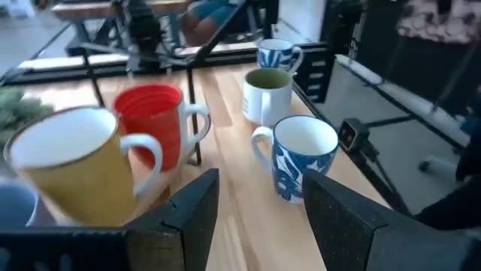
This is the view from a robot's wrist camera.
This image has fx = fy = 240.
<question>To move the orange mug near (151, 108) away from the middle of the image, do I slide it right or left?</question>
<answer>left</answer>
<question>If the image were flipped left-to-right, on which side of the spiky green potted plant would the orange mug be, right or left?</question>
<answer>left</answer>
<question>If you push the spiky green potted plant sideways from its left side, as seen from the camera, does it move away from the gripper or toward the gripper?</question>
<answer>toward the gripper</answer>
